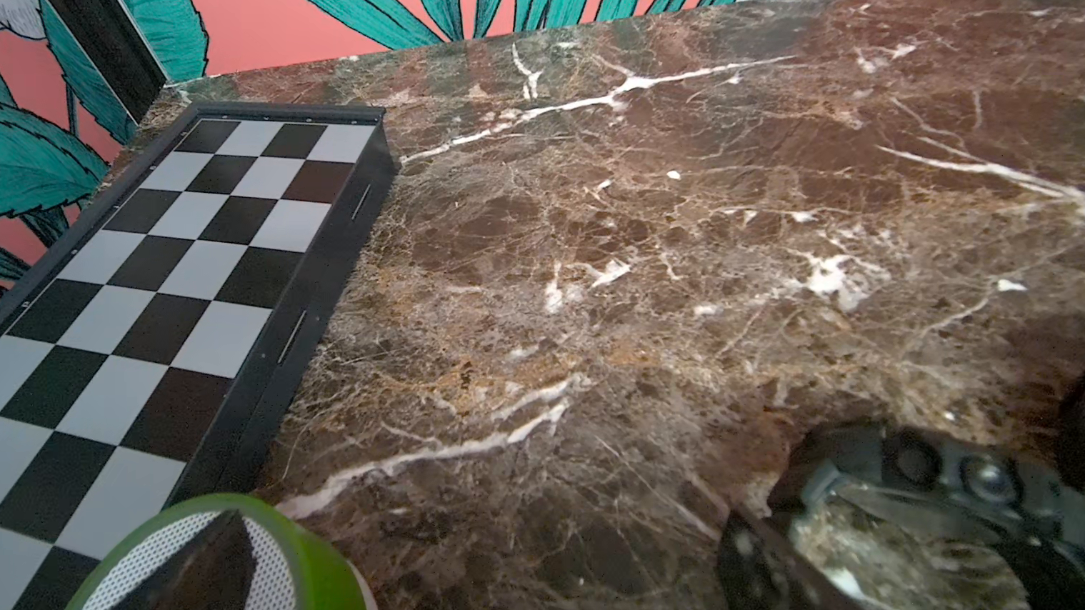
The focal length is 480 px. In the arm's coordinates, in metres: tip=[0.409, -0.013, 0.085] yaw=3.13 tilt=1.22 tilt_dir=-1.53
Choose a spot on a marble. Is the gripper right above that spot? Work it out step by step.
Marble: pixel (733, 226)
Where the gripper would land: (511, 607)
Gap right in the image ≈ 0.113 m
Gap up in the image ≈ 0.141 m
Image right, in the arm's axes = (cos(yaw), sin(yaw)) = (cos(3.13), sin(3.13)) = (-1.000, 0.012)
Image up, in the arm's axes = (-sin(yaw), cos(yaw)) = (-0.012, -1.000)
Move = gap right × image right + gap up × image up = 0.113 × (-1.000, 0.012) + 0.141 × (-0.012, -1.000) = (-0.115, -0.140) m
Target = tip + move = (0.409, -0.013) + (-0.115, -0.140) = (0.294, -0.153) m
Length of the move = √((-0.115)² + (-0.140)²) = 0.181 m
Lined up (within 0.02 m)? 0.181 ≥ 0.02, so no
